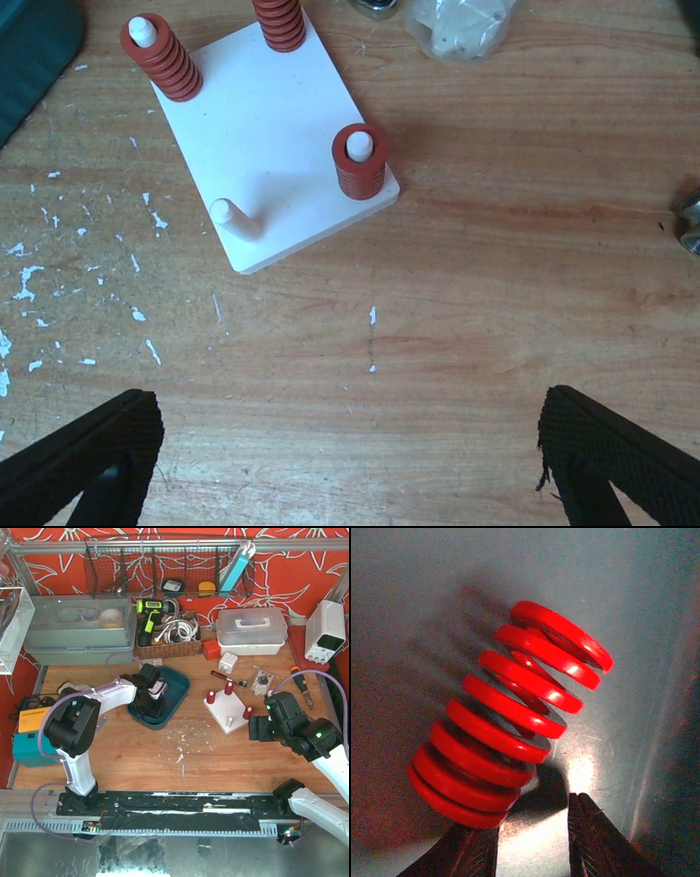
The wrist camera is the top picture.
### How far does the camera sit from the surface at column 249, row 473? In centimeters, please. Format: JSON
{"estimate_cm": 26.7}

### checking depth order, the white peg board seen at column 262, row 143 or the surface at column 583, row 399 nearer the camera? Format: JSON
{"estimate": "surface at column 583, row 399"}

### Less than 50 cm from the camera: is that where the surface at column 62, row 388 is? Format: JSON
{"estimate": true}

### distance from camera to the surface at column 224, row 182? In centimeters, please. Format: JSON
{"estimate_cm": 28.2}

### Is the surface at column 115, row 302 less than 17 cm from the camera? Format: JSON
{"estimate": false}

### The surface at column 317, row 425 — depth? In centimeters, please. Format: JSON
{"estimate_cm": 27.0}

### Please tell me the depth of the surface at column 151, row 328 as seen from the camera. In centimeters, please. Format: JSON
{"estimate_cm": 28.5}

